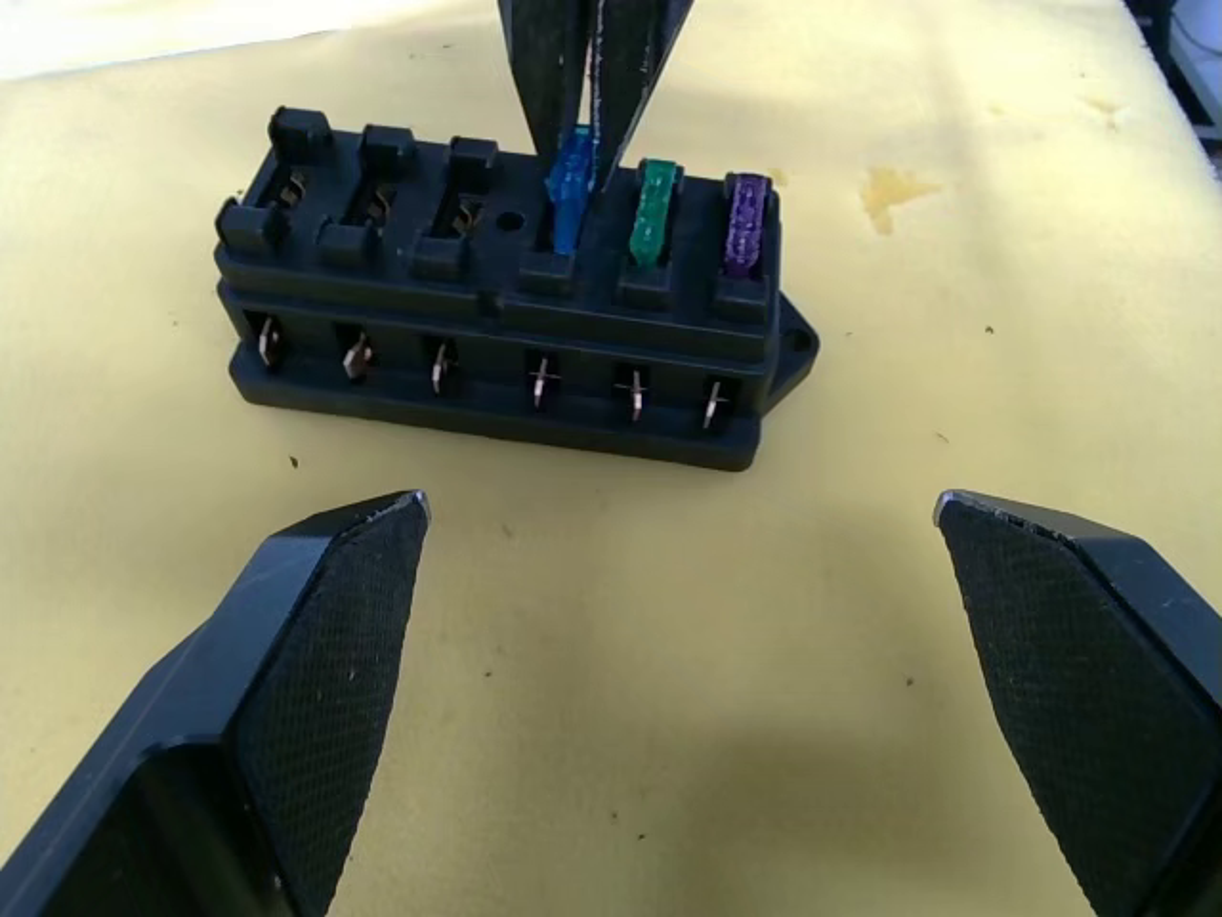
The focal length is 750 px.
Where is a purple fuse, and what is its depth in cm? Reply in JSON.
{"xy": [749, 201], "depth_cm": 11.7}
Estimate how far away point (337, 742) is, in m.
0.072
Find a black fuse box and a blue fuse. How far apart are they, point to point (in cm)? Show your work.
Black fuse box: at (396, 287), depth ~ 11.4 cm
Blue fuse: at (569, 180), depth ~ 11.5 cm
Difference in the image plane ~ 3.1 cm
Depth difference = 11.5 - 11.4 = 0.1 cm
Distance = sqrt(difference in the image plane**2 + depth difference**2) = sqrt(3.1**2 + 0.1**2) = 3.1 cm
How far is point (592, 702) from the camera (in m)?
0.106
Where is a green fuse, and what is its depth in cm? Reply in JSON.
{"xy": [659, 172], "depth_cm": 11.8}
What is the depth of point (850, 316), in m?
0.147
